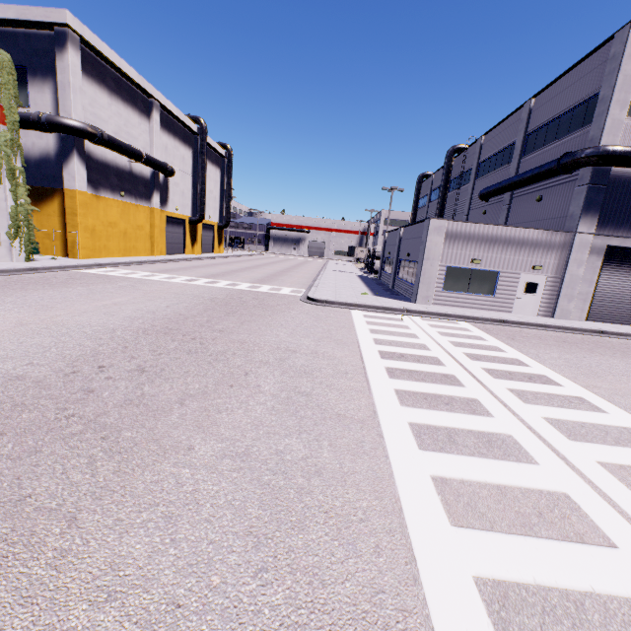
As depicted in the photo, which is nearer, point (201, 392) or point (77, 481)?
point (77, 481)

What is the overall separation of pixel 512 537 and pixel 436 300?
16.5 meters

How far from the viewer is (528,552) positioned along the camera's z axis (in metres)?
3.38

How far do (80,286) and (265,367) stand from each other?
12.8 m

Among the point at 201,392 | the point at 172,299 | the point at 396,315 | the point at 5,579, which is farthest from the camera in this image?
the point at 396,315

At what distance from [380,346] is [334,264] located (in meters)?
46.6

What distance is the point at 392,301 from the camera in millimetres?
18891

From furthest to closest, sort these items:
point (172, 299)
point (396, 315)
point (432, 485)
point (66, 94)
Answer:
point (66, 94), point (396, 315), point (172, 299), point (432, 485)

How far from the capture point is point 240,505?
142 inches

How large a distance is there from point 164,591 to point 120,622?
0.33 m

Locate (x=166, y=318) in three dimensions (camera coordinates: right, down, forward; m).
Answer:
(-5.20, 0.12, 10.98)

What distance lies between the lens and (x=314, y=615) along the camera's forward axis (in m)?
2.60

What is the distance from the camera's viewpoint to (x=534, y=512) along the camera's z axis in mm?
3947

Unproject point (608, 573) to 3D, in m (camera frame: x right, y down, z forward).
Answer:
(3.01, 2.64, 3.23)

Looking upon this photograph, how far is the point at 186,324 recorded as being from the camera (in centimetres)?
1052

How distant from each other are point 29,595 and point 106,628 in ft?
2.46

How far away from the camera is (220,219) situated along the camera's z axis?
51.9 meters

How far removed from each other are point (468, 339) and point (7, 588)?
13.2 meters

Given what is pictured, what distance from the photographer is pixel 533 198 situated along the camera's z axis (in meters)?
21.9

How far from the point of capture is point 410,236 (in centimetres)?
2272

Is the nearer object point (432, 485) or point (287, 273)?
point (432, 485)

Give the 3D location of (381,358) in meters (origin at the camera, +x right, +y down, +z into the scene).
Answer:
(1.90, 1.24, 9.16)
